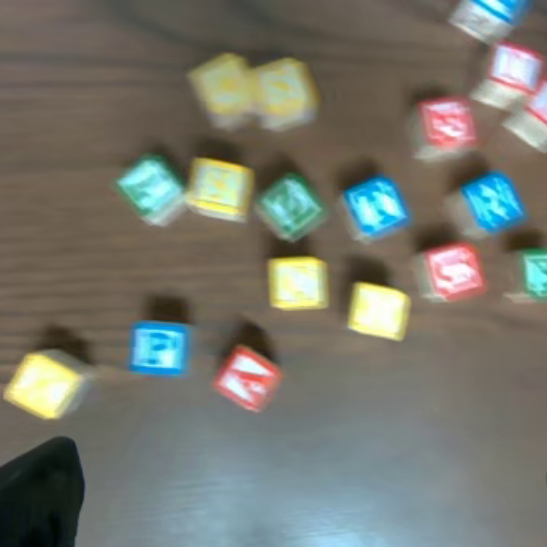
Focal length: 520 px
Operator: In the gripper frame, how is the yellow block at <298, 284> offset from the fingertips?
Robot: 0.8 cm left; 6.9 cm down; 21.9 cm forward
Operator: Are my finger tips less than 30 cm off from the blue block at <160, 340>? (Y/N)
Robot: Y
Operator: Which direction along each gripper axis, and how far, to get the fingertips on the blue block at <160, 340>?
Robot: 9.1 cm left; 9.4 cm down; 19.4 cm forward
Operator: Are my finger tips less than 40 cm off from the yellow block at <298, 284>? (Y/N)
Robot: Y
